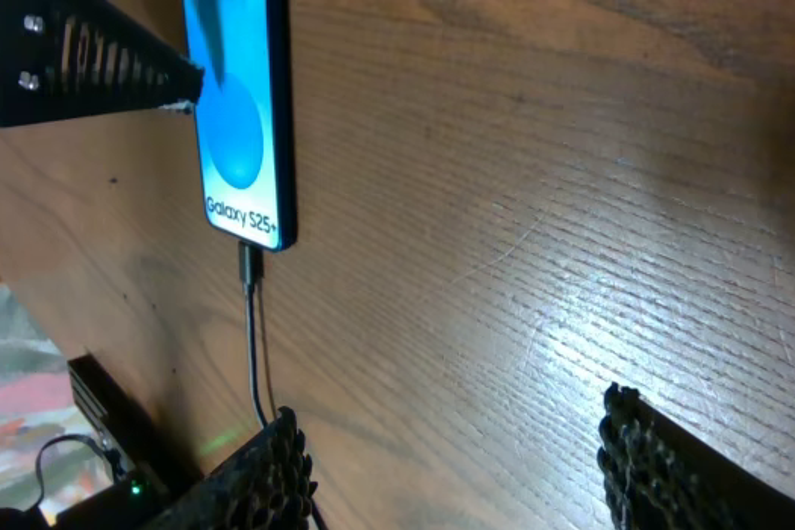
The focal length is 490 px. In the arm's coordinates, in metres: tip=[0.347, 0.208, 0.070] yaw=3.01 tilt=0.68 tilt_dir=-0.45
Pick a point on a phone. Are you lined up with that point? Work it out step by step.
Phone: at (238, 29)
Where the gripper would land if lowered vertically: (593, 332)
Offset right in the image: about -0.164 m
Offset up in the image: about 0.110 m
Image right, in the arm's axes = (cos(yaw), sin(yaw)) = (cos(3.01), sin(3.01)) = (-0.991, 0.131)
Image up, in the arm's axes = (-sin(yaw), cos(yaw)) = (-0.131, -0.991)
Move = offset right * image right + offset up * image up = -0.164 * (-0.991, 0.131) + 0.110 * (-0.131, -0.991) = (0.148, -0.130) m
New position = tip + move = (0.347, 0.208) + (0.148, -0.130) = (0.495, 0.078) m
Distance to move = sqrt(0.148^2 + (-0.130)^2) = 0.197 m
Lined up (within 0.02 m)? 0.197 >= 0.02, so no
